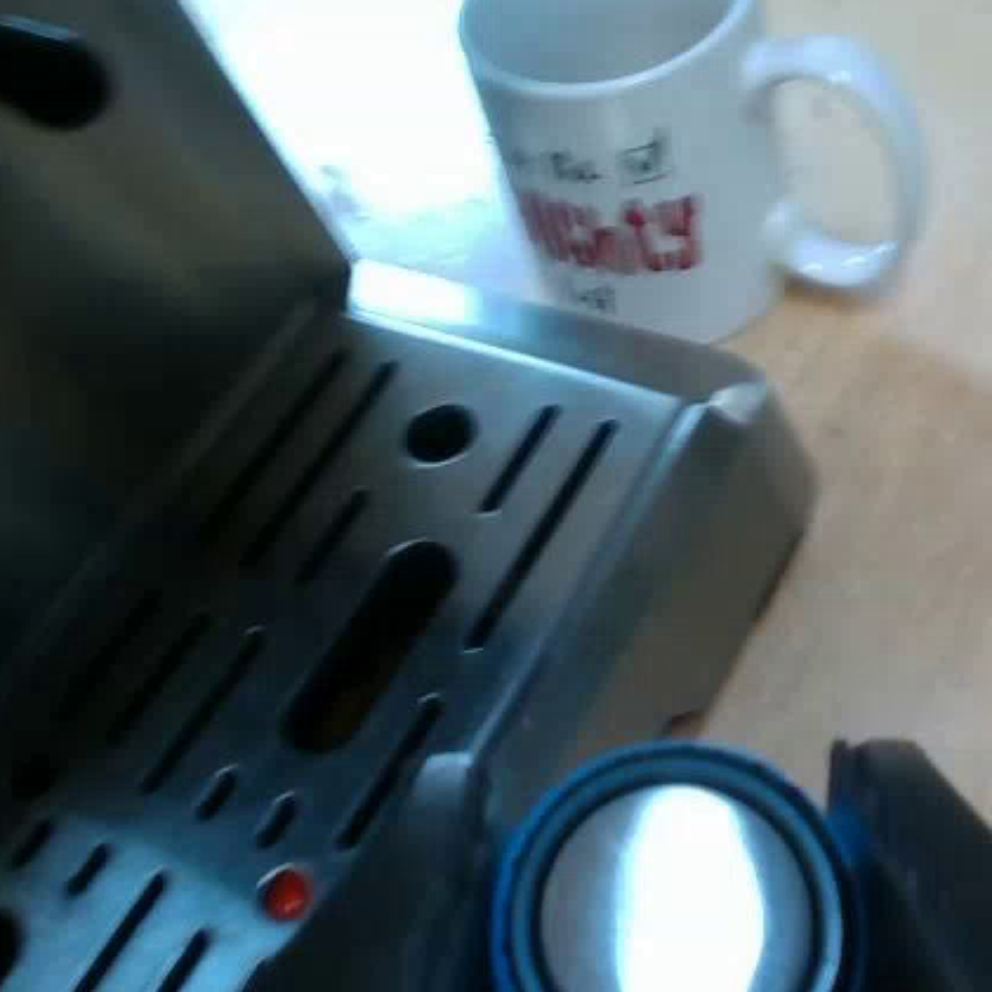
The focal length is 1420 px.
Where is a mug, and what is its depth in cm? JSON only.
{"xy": [602, 15], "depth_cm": 40.7}
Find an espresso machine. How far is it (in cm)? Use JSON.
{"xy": [302, 585], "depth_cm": 32.0}
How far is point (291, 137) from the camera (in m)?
0.522
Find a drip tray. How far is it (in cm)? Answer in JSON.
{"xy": [486, 528], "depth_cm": 31.9}
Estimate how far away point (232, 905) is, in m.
0.276
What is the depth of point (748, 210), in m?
0.390
